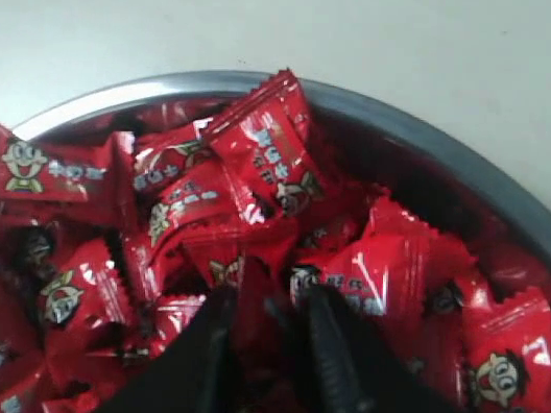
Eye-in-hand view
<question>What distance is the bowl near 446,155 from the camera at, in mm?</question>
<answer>124</answer>
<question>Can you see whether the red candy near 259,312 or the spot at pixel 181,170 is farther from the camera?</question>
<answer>spot at pixel 181,170</answer>
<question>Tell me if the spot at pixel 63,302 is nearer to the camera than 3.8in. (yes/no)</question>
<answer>no</answer>
